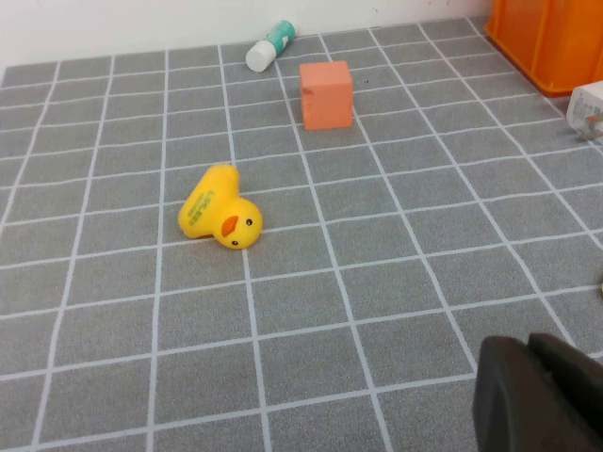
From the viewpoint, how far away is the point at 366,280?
0.310 m

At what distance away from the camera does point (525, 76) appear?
0.474 m

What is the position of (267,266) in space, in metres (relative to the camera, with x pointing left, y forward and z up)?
(0.018, 0.323, -0.018)

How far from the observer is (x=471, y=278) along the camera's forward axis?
1.007 ft

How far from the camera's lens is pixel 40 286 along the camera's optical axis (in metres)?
0.321

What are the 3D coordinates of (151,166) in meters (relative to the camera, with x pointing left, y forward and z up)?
(0.105, 0.407, 0.048)

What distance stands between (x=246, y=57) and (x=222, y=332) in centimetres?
30.6

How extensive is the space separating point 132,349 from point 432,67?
35.7 centimetres

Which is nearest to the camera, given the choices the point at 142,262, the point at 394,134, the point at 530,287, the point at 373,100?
the point at 530,287

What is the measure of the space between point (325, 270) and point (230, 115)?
0.639 ft

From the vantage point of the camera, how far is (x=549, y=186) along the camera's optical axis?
0.363 metres

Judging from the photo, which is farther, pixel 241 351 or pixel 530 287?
pixel 530 287

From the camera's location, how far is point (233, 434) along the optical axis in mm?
246

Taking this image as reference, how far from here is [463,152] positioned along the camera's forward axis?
398 mm

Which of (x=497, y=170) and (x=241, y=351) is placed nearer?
(x=241, y=351)

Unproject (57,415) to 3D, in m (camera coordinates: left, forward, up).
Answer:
(0.109, 0.258, -0.082)

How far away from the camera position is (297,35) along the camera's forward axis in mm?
568

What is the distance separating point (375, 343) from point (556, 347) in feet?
0.586

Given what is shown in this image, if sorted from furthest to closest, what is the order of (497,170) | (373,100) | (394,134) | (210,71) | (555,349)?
(210,71)
(373,100)
(394,134)
(497,170)
(555,349)

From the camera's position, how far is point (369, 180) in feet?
1.245

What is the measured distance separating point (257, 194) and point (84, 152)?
0.480 ft

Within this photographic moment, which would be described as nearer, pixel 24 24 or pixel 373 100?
pixel 373 100

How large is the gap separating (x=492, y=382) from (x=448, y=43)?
0.490m
